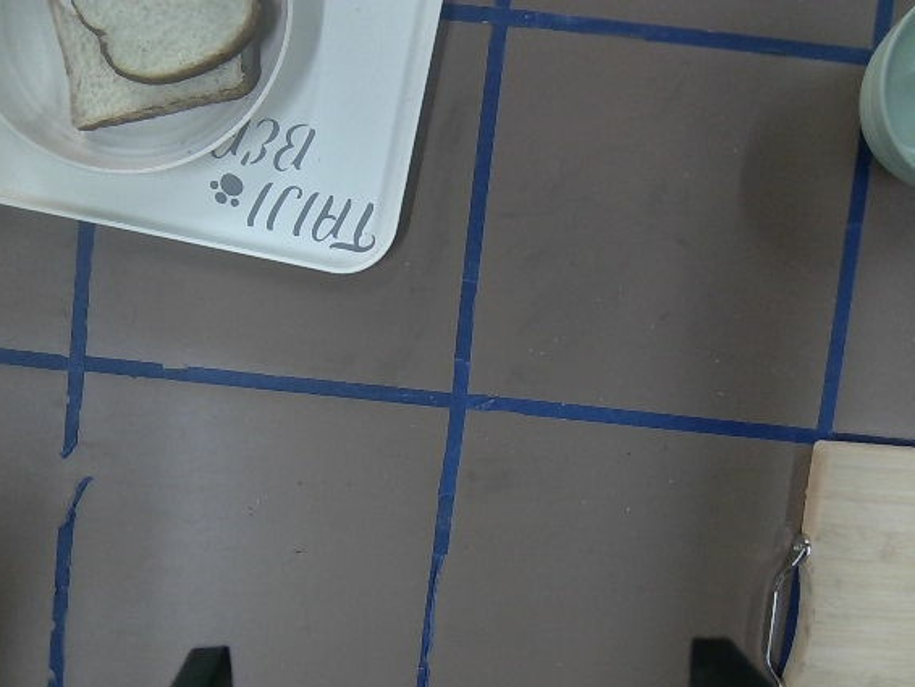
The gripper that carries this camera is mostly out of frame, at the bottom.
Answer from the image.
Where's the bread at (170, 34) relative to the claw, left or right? left
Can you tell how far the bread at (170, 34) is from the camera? ~17.3 in
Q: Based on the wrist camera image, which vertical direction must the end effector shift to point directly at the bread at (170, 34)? up
